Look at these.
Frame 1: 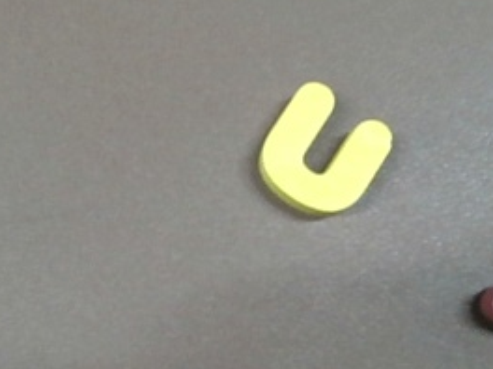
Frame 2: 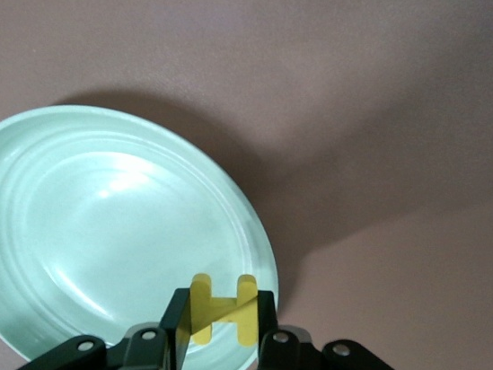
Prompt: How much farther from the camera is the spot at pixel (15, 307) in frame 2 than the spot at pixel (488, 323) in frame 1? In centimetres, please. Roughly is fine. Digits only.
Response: 8

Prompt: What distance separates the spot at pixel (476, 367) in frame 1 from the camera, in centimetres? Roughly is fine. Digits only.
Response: 15

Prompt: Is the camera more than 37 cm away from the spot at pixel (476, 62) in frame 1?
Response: no

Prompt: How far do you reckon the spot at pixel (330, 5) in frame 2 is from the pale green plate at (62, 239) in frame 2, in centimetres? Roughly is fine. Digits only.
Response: 21

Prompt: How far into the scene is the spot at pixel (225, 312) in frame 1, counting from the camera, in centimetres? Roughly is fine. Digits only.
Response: 15

